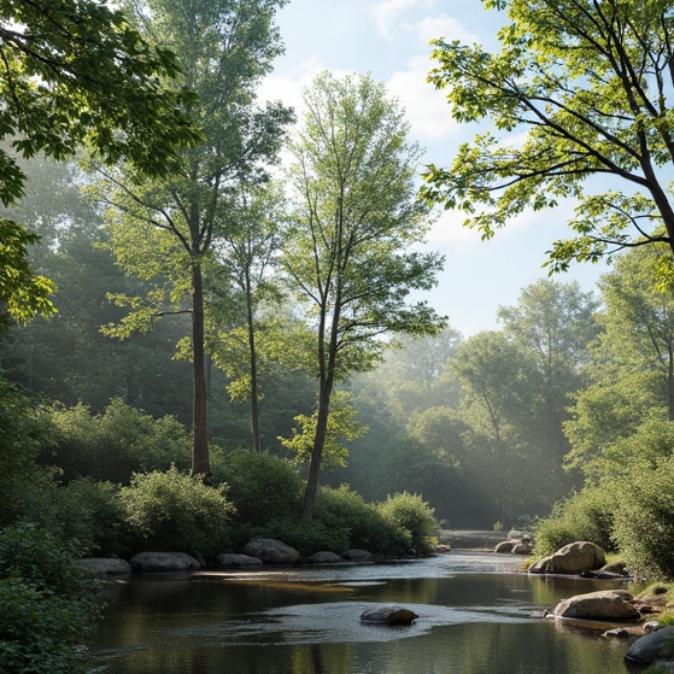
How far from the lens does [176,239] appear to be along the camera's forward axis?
98.0ft

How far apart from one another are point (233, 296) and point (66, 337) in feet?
50.4

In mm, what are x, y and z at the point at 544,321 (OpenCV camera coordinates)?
(19901, -1472, 69058)

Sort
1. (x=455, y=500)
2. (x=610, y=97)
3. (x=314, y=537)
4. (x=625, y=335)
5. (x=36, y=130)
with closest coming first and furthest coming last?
1. (x=36, y=130)
2. (x=610, y=97)
3. (x=314, y=537)
4. (x=625, y=335)
5. (x=455, y=500)

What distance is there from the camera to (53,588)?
27.4 feet

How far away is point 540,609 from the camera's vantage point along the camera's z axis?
16190 millimetres

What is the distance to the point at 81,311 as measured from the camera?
1811 inches

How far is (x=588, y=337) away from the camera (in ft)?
232

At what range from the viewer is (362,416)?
7035cm

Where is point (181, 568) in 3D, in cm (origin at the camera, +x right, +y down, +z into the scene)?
(-491, 734, 2292)

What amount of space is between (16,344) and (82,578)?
30.2 metres

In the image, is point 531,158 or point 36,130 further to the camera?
point 531,158

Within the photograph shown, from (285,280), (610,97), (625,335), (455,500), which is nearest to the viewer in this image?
(610,97)

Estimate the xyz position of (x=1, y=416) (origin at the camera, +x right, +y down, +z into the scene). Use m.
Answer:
(-6.82, 1.63, 14.92)

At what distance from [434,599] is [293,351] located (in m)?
17.2

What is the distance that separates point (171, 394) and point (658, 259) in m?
37.8

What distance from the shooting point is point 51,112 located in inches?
335

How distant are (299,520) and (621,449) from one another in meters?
14.7

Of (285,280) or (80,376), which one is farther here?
(80,376)

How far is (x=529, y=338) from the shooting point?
227 feet

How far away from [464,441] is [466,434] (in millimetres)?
698

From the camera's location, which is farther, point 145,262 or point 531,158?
point 145,262

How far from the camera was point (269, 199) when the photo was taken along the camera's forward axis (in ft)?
104
